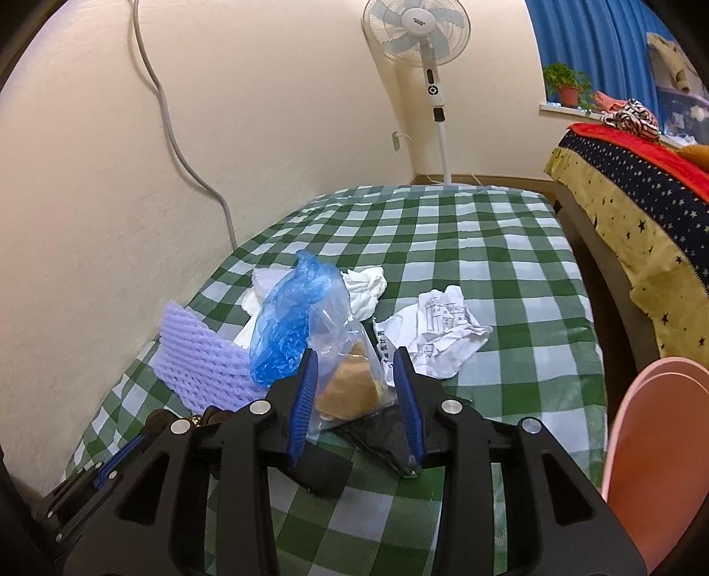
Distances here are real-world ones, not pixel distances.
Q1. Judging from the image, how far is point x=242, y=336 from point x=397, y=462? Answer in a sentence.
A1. A straight line from point x=242, y=336 to point x=397, y=462 would be 6.3 inches long.

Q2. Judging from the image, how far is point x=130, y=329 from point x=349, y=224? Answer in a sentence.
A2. A straight line from point x=130, y=329 to point x=349, y=224 would be 14.1 inches long.

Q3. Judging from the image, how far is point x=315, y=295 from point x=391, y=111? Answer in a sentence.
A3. A straight line from point x=315, y=295 to point x=391, y=111 would be 48.1 inches long.

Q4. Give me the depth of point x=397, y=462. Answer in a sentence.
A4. Judging by eye, point x=397, y=462 is 5.4 inches from the camera.

